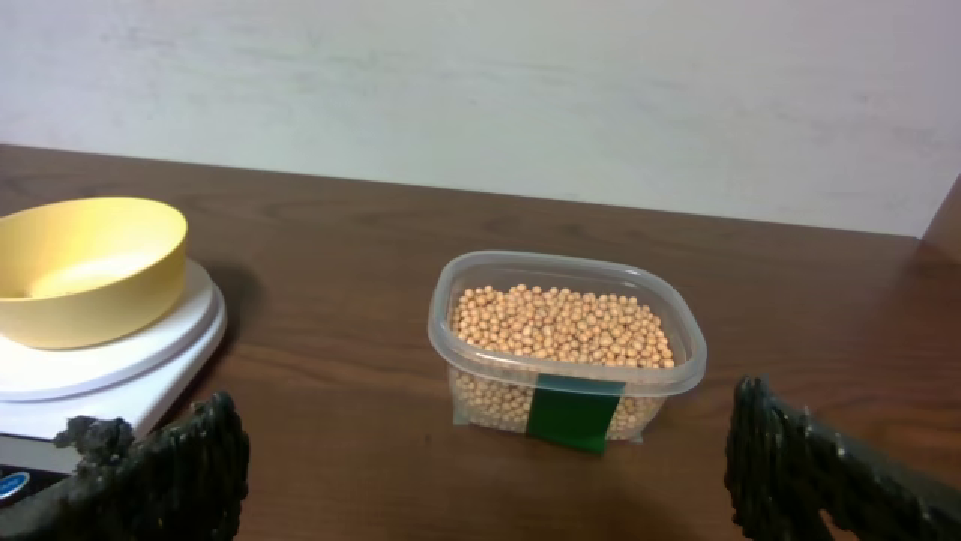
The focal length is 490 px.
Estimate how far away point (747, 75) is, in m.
0.552
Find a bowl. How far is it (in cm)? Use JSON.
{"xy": [95, 250], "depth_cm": 33.0}
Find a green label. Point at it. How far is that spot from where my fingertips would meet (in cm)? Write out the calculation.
Where the fingertips would meet: at (474, 447), depth ≈ 9.5 cm
Green label: at (568, 420), depth ≈ 28.0 cm
Ahead = object depth - fingertip depth = 28.0 - 9.5 = 18.5 cm
Right of the fingertips ≈ 5.4 cm
Down from the fingertips ≈ 5.3 cm
Straight-line distance = √(ahead² + right² + down²) = √(18.5² + 5.4² + 5.3²) = 20.0 cm
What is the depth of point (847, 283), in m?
0.522
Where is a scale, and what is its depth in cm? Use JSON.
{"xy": [122, 377], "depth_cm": 27.6}
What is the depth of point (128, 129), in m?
0.588
